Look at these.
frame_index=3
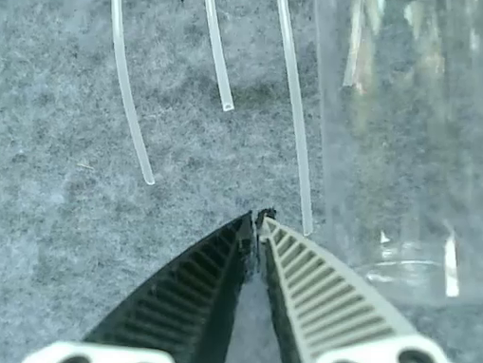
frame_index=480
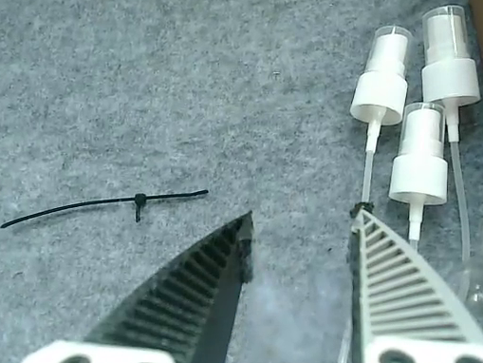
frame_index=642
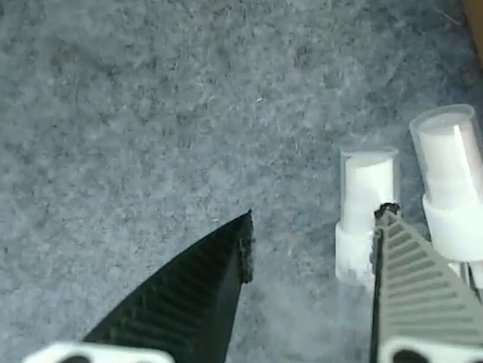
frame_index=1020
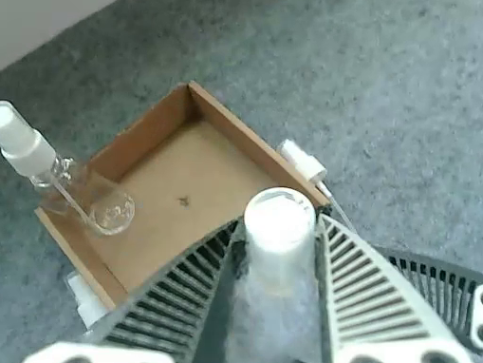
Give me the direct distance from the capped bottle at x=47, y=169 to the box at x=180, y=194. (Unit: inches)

4.6

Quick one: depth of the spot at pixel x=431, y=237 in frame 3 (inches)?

4.8

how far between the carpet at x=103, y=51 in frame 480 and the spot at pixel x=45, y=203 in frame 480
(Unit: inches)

3.4

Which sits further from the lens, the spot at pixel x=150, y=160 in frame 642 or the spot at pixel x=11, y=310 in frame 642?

spot at pixel x=11, y=310 in frame 642

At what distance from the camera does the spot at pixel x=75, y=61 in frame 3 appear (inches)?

5.9

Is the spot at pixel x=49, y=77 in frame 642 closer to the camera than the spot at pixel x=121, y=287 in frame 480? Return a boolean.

True

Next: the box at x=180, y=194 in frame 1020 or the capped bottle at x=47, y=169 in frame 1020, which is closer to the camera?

capped bottle

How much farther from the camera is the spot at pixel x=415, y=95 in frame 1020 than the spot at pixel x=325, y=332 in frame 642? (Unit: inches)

7.8

